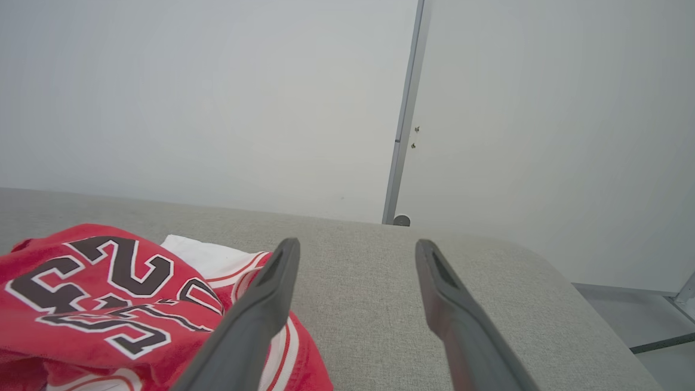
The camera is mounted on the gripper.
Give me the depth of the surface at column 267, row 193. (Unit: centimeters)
roughly 69.0 cm
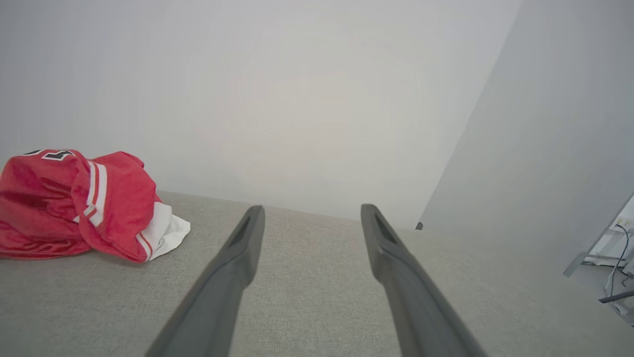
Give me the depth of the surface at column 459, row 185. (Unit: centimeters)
roughly 83.6 cm
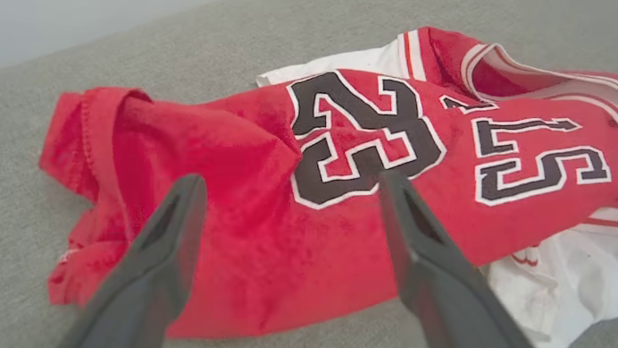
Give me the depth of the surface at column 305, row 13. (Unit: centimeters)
roughly 37.3 cm
